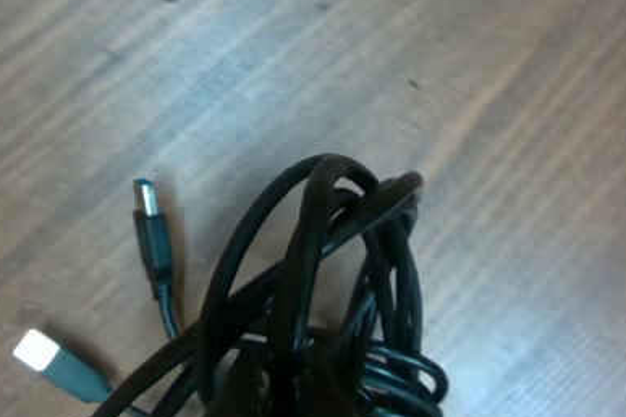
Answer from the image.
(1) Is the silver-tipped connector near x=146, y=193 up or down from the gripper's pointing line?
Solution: down
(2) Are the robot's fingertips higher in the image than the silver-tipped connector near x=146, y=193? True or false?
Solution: False
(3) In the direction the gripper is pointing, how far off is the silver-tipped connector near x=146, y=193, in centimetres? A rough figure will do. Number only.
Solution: 14
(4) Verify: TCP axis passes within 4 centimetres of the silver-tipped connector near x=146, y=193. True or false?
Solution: False
